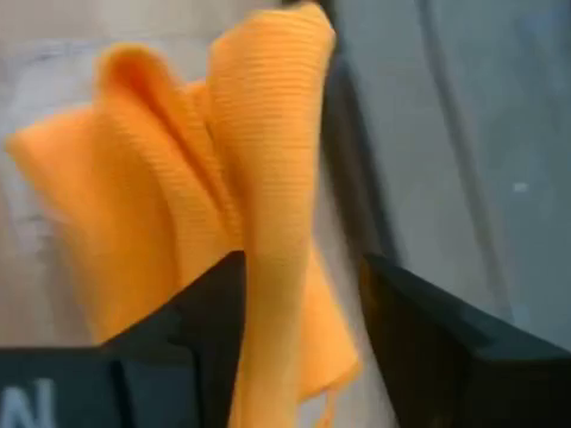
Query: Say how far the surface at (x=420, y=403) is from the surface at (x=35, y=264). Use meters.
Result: Looks like 0.145 meters.
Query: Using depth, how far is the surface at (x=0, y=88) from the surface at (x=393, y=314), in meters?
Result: Straight line: 0.167 meters.
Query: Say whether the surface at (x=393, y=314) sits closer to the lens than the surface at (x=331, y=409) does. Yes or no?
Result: Yes.
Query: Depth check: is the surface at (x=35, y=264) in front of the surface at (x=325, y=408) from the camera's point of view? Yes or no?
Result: Yes.
